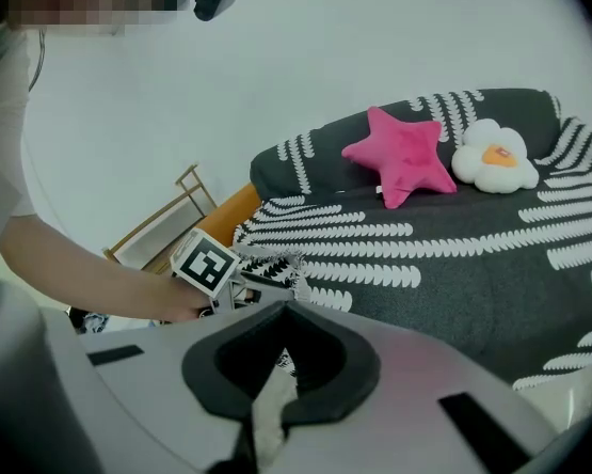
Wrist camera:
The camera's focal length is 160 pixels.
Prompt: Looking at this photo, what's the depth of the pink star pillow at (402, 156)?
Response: 0.386 metres

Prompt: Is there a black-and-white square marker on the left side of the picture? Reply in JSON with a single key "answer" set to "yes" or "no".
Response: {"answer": "yes"}

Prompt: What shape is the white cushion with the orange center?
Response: A flower

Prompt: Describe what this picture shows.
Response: A gripper-mounted camera looks toward a sofa draped in a dark cover with white patterns and topped with two cushions, while a person's arm reaches in from the left.

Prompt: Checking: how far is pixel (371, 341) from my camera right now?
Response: 0.062 metres

